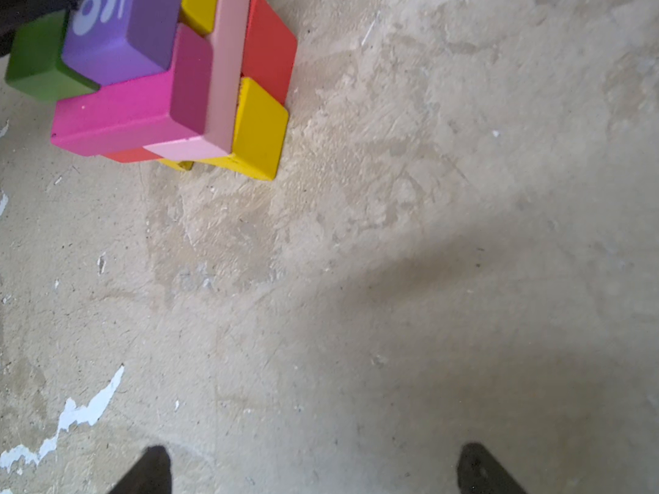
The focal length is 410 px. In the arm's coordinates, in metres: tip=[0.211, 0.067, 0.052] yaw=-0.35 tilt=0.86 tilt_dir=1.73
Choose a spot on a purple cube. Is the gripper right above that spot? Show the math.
Purple cube: at (132, 22)
Where the gripper would land: (376, 435)
Offset right in the picture: about -0.035 m
Offset up in the picture: about 0.104 m
Picture right, in the arm's axes = (cos(yaw), sin(yaw)) = (cos(-0.35), sin(-0.35)) = (0.939, -0.343)
Picture up, in the arm's axes = (-sin(yaw), cos(yaw)) = (0.343, 0.939)
Move = offset right * picture right + offset up * picture up = -0.035 * (0.939, -0.343) + 0.104 * (0.343, 0.939) = (0.003, 0.110) m
Goal = tip + move = (0.211, 0.067) + (0.003, 0.110) = (0.214, 0.177) m
Distance to move = sqrt(0.003^2 + 0.110^2) = 0.110 m
Lined up (within 0.02 m)? 0.110 >= 0.02, so no
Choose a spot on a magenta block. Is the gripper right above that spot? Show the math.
Magenta block: at (132, 112)
Where the gripper would land: (376, 435)
Offset right in the picture: about -0.050 m
Offset up in the picture: about 0.090 m
Picture right, in the arm's axes = (cos(yaw), sin(yaw)) = (cos(-0.35), sin(-0.35)) = (0.939, -0.343)
Picture up, in the arm's axes = (-sin(yaw), cos(yaw)) = (0.343, 0.939)
Move = offset right * picture right + offset up * picture up = -0.050 * (0.939, -0.343) + 0.090 * (0.343, 0.939) = (-0.016, 0.102) m
Goal = tip + move = (0.211, 0.067) + (-0.016, 0.102) = (0.195, 0.169) m
Distance to move = sqrt((-0.016)^2 + 0.102^2) = 0.103 m
Lined up (within 0.02 m)? 0.103 >= 0.02, so no
